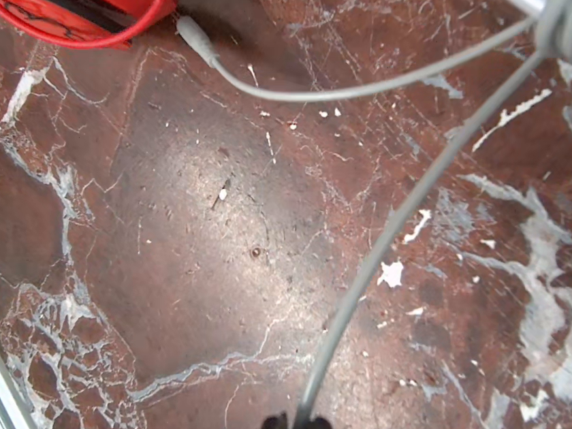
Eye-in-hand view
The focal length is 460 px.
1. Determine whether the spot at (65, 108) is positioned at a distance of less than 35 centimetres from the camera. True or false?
true
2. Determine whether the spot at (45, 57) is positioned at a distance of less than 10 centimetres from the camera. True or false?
false
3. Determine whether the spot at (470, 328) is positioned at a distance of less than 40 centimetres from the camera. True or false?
true
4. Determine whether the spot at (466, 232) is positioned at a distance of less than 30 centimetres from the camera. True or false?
true
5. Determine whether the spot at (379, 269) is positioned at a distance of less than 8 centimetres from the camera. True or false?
false
